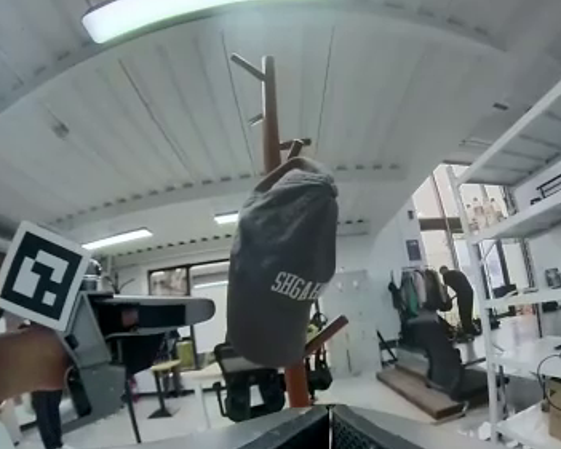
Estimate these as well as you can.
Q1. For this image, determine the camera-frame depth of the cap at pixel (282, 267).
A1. 0.255 meters

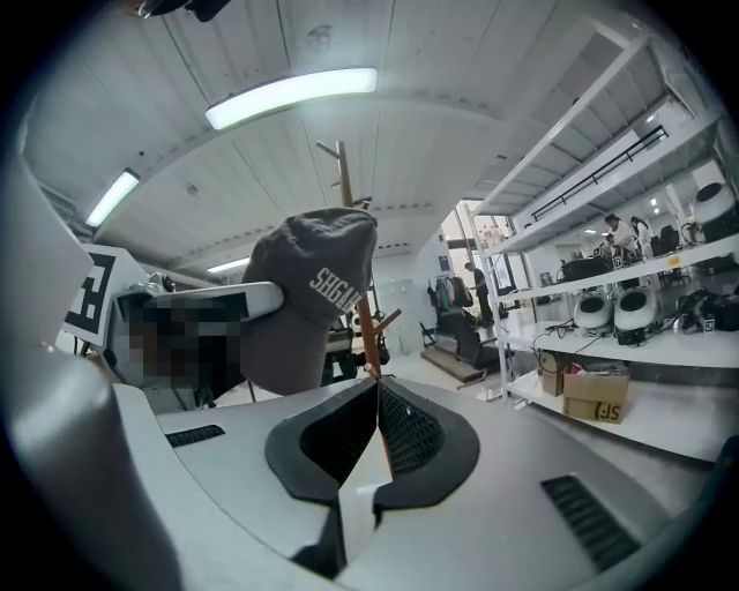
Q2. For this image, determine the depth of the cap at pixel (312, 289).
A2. 0.148 meters

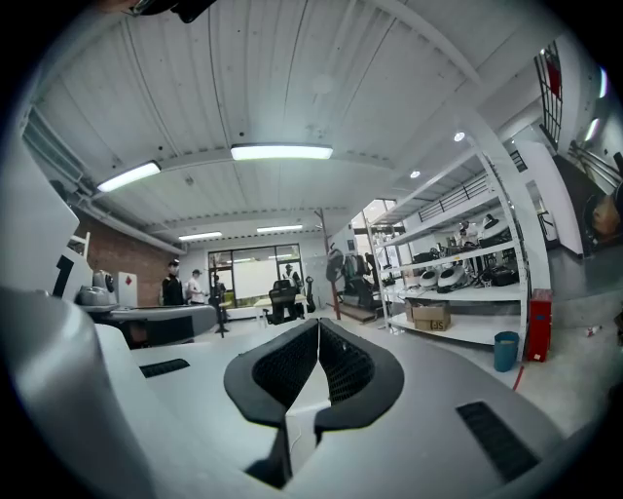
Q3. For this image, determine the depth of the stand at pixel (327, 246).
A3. 1.277 meters

